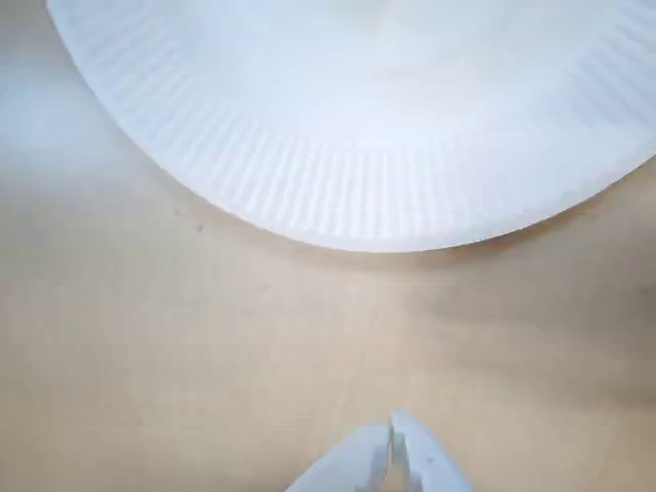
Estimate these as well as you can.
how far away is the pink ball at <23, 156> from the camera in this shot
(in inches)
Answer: I can't spot any pink ball.
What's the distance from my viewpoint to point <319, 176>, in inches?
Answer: It's 4.3 in away.
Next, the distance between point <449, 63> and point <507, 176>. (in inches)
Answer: About 1.4 in apart.
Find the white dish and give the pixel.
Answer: <350, 174>
